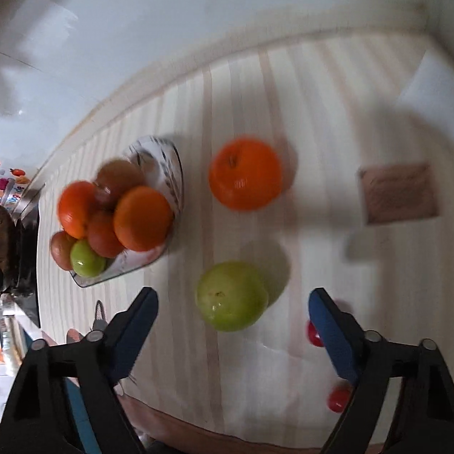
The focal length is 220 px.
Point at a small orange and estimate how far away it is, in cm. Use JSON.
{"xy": [245, 175], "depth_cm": 15.6}
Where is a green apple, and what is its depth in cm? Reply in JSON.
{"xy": [231, 292], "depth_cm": 14.0}
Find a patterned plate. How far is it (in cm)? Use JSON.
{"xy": [153, 154], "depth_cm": 24.8}
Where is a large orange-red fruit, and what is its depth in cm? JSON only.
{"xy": [77, 203], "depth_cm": 22.9}
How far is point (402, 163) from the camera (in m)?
0.15
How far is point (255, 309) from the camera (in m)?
0.14
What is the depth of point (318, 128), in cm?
18.3
